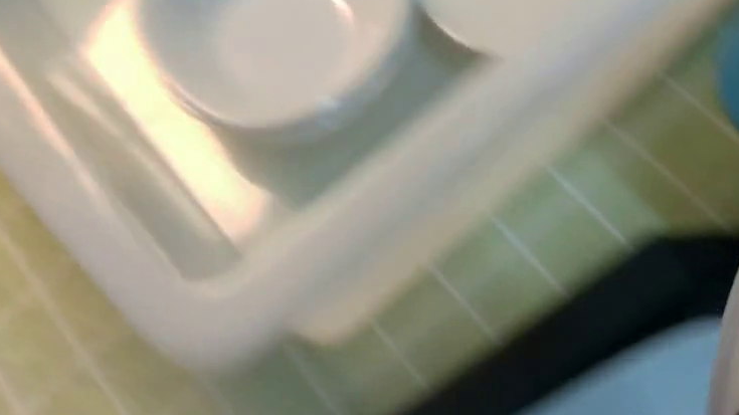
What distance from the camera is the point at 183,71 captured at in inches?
18.30

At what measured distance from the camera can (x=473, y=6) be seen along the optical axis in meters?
0.482

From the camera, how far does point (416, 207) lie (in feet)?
0.985

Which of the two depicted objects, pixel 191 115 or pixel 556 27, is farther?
pixel 191 115

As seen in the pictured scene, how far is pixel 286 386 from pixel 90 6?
0.838 feet

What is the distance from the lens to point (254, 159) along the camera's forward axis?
18.81 inches

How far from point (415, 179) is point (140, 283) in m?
0.096

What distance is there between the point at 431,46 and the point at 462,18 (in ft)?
0.077

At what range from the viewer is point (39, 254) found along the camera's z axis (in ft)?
1.582

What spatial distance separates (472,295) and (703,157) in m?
0.132

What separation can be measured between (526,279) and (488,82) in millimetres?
152

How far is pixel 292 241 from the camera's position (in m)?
0.294

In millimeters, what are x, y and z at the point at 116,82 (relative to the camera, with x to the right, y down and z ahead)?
(-135, -67, 517)

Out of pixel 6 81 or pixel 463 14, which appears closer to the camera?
pixel 6 81

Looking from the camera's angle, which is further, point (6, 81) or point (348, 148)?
point (348, 148)

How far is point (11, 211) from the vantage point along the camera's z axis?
19.53 inches

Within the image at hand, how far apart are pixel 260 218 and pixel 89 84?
0.118 meters

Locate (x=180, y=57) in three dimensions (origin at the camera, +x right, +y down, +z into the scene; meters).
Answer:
(-0.092, -0.074, 0.469)

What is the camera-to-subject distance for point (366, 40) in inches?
18.62

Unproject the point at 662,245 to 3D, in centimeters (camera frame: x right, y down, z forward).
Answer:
(13.6, 1.8, 41.4)

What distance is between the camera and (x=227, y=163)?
19.00 inches
